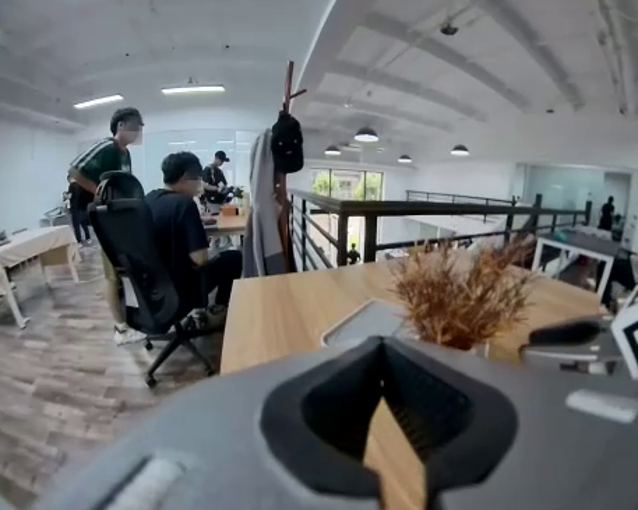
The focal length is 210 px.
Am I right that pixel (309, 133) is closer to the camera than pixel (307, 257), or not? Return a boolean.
False
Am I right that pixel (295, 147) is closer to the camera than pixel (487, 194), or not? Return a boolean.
True
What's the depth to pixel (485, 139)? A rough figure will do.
14 feet.
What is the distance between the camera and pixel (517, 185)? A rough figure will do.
13 feet.
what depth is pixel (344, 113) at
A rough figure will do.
17 feet.
